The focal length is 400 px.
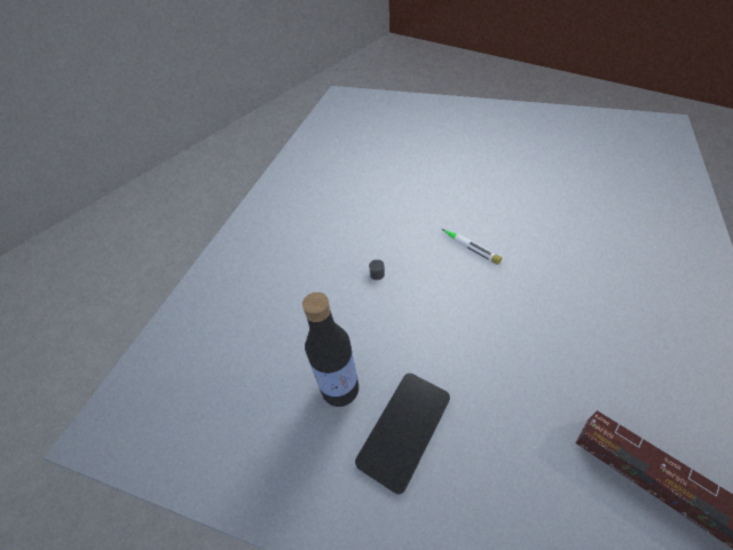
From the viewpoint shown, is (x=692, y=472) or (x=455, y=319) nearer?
(x=692, y=472)

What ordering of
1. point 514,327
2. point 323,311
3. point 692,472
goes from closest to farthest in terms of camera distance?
point 323,311 < point 692,472 < point 514,327

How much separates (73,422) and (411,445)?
1.718ft

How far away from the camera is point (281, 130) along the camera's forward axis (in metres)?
2.71

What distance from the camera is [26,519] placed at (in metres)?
1.28

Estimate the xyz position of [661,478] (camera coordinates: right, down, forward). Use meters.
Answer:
(0.357, 0.246, 0.479)

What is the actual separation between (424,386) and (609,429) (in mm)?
248

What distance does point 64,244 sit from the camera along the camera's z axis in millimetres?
2118

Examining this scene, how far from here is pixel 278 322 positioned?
71.0 centimetres

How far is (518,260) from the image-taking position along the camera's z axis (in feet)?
2.50

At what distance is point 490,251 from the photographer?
0.76m

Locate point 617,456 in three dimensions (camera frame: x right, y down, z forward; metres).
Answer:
(0.317, 0.229, 0.500)

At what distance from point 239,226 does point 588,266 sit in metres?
0.72

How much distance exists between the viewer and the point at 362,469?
0.54 meters

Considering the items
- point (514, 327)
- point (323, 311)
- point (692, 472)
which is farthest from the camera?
point (514, 327)

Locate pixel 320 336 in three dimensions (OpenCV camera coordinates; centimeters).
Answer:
(-5.5, 7.3, 47.1)

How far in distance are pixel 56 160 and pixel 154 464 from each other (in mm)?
2213

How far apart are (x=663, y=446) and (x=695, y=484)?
6.7 cm

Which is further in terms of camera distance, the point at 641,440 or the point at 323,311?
the point at 641,440

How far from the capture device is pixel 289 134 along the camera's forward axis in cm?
266.5

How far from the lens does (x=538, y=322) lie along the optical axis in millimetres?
673

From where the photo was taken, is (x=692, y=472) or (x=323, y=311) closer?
(x=323, y=311)

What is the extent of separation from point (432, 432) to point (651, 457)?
0.27m
